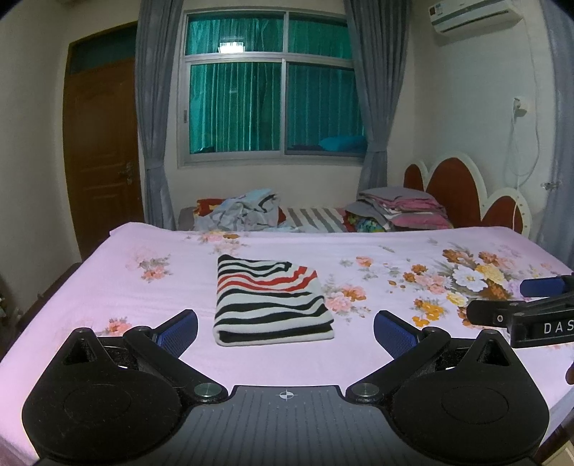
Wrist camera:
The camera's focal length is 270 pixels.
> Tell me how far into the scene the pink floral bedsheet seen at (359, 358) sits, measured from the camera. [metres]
0.39 meters
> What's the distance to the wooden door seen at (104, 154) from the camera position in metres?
1.85 meters
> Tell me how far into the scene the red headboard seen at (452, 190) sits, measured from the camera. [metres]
1.65 meters
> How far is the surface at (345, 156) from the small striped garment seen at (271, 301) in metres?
2.05 meters
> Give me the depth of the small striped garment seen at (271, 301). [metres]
0.52 meters
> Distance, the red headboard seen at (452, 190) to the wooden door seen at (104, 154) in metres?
2.83 meters
